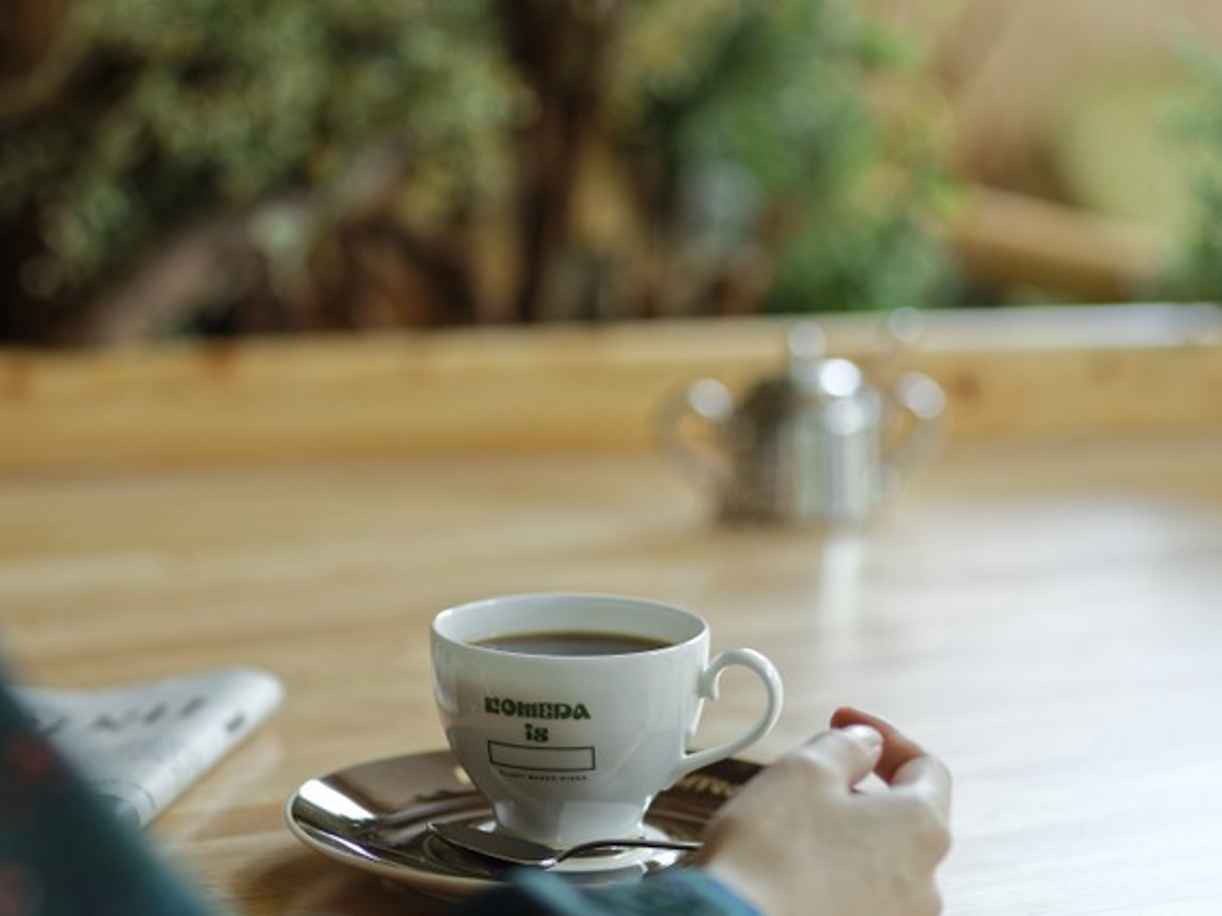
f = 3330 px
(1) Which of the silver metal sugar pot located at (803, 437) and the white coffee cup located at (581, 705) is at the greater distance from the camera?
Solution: The silver metal sugar pot is more distant.
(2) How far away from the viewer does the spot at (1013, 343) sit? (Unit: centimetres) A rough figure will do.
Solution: Close to 210cm.
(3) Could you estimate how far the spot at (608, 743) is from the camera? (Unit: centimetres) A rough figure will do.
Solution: 94cm or so.
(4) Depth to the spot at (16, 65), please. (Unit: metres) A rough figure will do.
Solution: Around 2.19m.
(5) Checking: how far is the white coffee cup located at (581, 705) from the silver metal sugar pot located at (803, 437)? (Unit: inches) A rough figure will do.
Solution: That's roughly 30in.
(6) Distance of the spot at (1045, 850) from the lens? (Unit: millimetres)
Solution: Roughly 1003mm.
